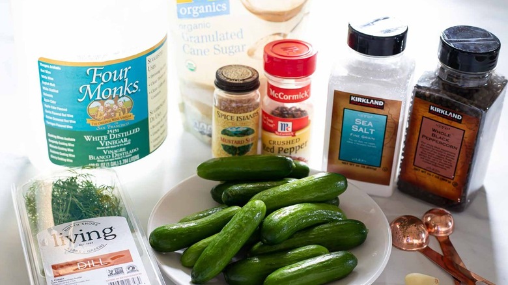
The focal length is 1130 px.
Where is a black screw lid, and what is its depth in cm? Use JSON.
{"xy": [469, 49], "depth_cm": 100.1}
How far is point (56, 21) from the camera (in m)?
1.033
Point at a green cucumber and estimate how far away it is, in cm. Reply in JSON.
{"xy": [320, 237], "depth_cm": 97.2}
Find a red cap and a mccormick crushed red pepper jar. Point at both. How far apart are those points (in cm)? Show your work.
Red cap: at (290, 58), depth ≈ 104.4 cm
Mccormick crushed red pepper jar: at (287, 99), depth ≈ 107.4 cm
Difference in the image plane ≈ 3.6 cm
Depth difference = 107.4 - 104.4 = 3.0 cm
Straight-line distance = √(difference in the image plane² + depth difference²) = √(3.6² + 3.0²) = 4.7 cm
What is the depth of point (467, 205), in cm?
108.6
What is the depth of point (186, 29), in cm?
111.3
